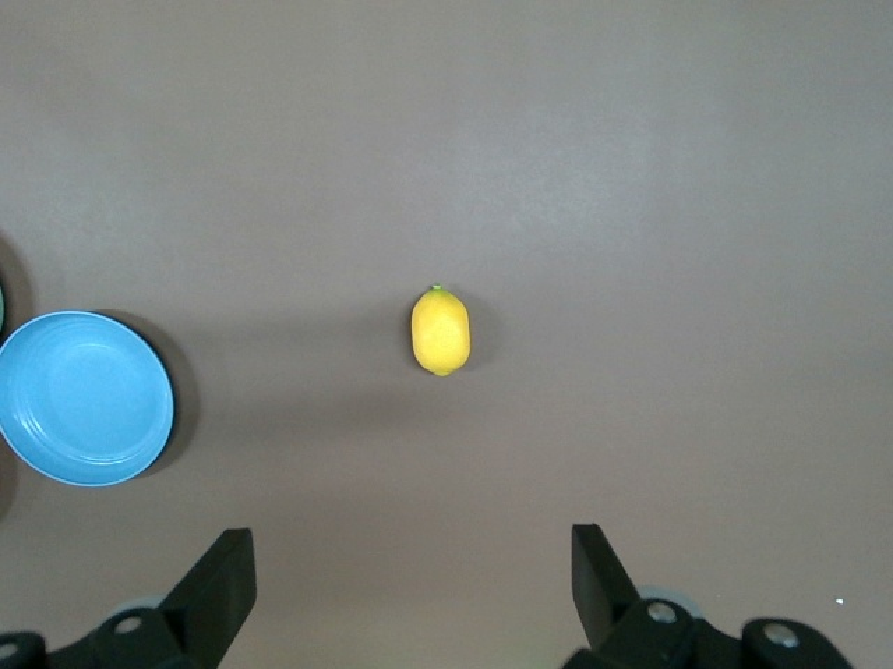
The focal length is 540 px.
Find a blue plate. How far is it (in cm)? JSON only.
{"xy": [85, 386], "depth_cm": 59.9}
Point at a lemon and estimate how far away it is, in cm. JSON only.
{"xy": [441, 333], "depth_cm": 53.2}
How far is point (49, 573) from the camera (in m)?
0.652
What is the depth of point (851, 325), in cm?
57.9
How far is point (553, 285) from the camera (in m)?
0.579
